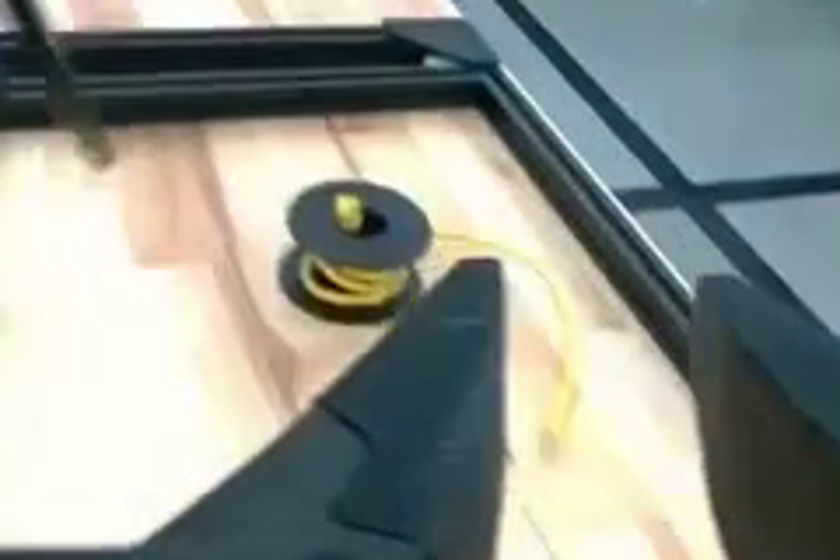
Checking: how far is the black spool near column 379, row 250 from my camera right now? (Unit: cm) 52
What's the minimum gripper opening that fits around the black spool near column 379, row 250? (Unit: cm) 5
